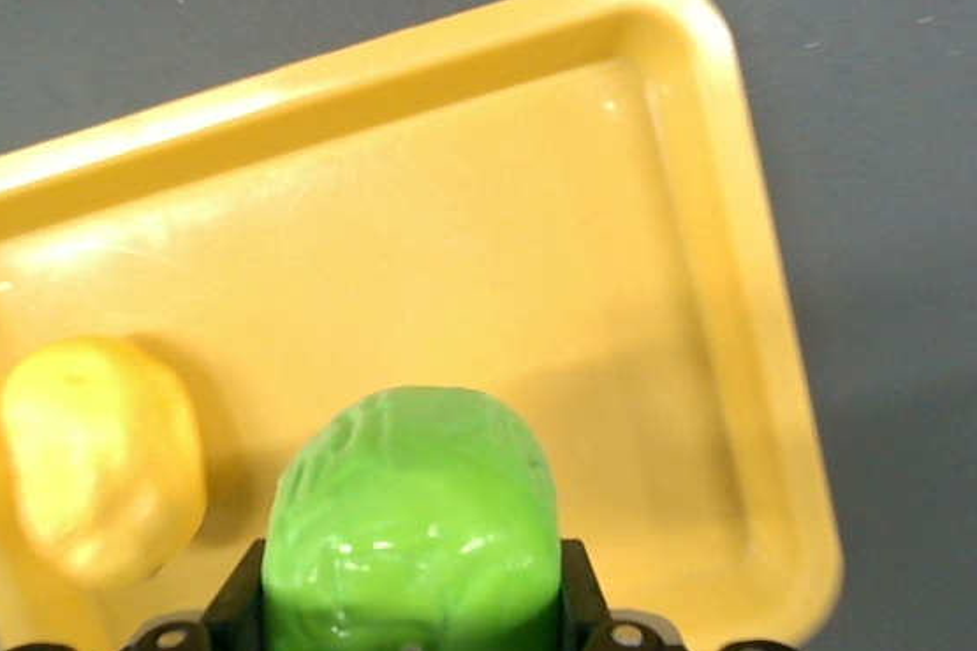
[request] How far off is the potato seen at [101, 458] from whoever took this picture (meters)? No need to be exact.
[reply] Somewhere near 0.22 m.
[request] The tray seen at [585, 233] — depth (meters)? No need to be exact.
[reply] Somewhere near 0.27 m.
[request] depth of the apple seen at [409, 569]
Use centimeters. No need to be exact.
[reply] Estimated at 12 cm.
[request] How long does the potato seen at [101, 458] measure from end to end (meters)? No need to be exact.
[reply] 0.09 m, roughly.
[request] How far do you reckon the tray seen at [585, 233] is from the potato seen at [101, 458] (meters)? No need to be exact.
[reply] The distance is about 0.19 m.
